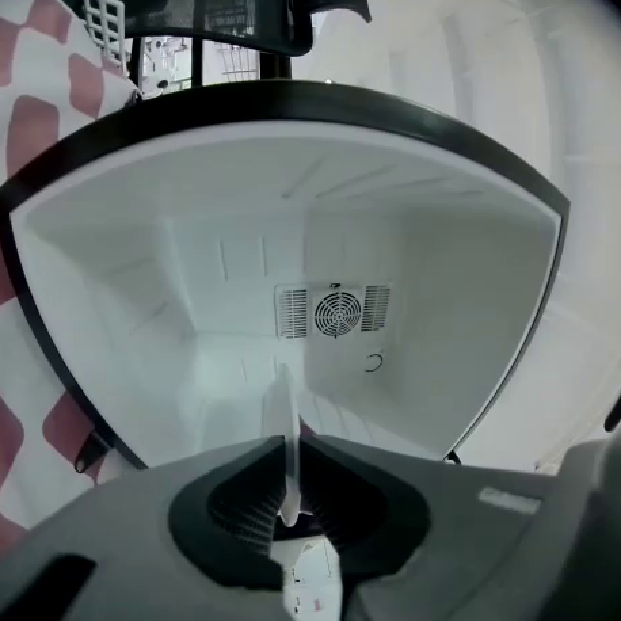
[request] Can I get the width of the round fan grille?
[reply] 0.087 metres
